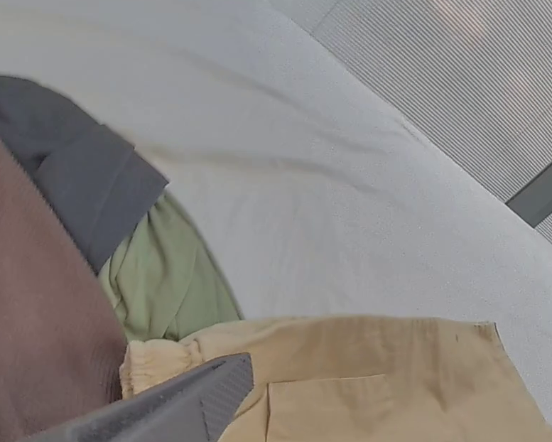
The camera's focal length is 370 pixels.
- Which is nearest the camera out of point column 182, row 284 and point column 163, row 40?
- Point column 182, row 284
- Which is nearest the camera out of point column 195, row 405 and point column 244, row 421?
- Point column 195, row 405
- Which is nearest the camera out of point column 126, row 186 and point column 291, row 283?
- Point column 126, row 186
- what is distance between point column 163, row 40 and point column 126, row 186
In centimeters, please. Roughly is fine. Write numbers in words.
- Twenty-nine centimetres
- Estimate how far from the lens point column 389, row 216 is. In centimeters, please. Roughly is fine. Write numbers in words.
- Fifty-four centimetres
